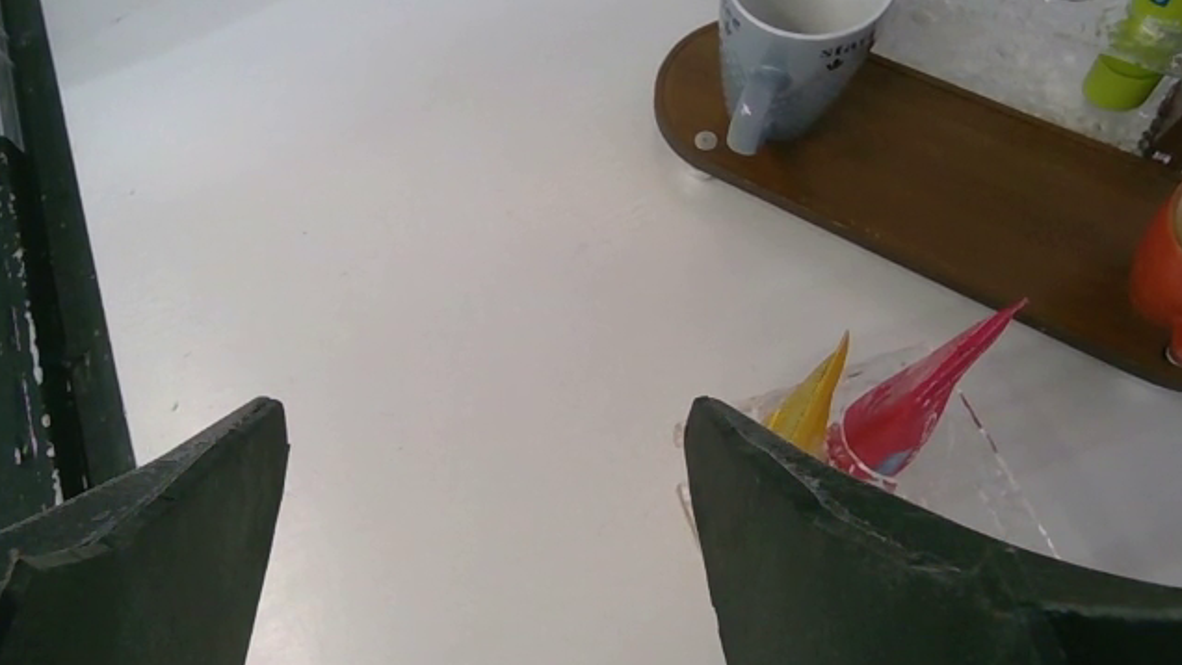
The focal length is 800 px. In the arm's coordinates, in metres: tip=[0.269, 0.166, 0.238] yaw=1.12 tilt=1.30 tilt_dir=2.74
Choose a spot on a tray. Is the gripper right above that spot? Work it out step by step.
Tray: pixel (956, 184)
Spot straight below the gripper: (575, 559)
Error right in the picture ≈ 0.188 m
Error up in the picture ≈ 0.167 m
Picture right, in the arm's axes = (cos(yaw), sin(yaw)) = (cos(1.12), sin(1.12)) = (0.436, 0.900)
Picture up, in the arm's axes = (-sin(yaw), cos(yaw)) = (-0.900, 0.436)
Move = error right · picture right + error up · picture up = 0.188 · (0.436, 0.900) + 0.167 · (-0.900, 0.436) = (-0.068, 0.242) m
Target = tip + move = (0.269, 0.166) + (-0.068, 0.242) = (0.201, 0.408) m
Length of the move = √((-0.068)² + 0.242²) = 0.251 m
Lined up (within 0.02 m)? 0.251 ≥ 0.02, so no
